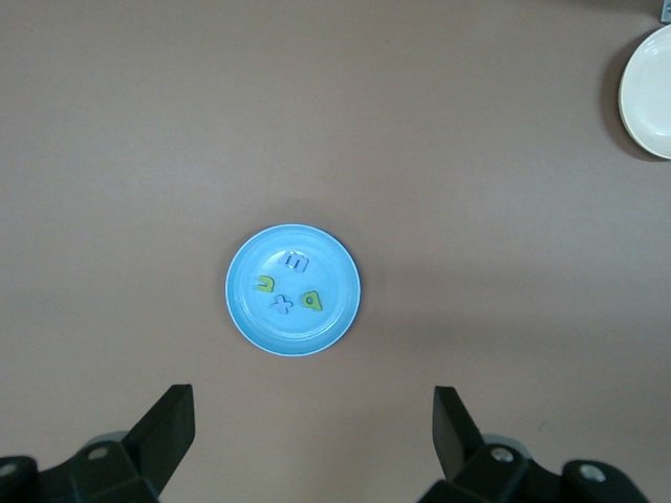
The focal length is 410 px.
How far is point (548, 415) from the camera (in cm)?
66.2
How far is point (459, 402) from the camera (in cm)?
13.5
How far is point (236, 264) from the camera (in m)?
0.60
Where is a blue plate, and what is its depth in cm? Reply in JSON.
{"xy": [291, 280], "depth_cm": 62.0}
